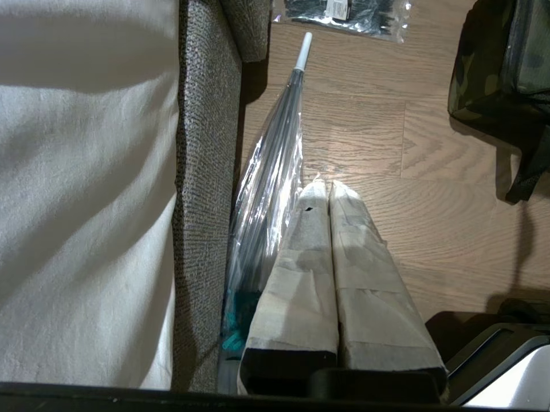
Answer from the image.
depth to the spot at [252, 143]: 627 mm
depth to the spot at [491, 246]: 587 mm
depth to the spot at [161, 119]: 246 mm
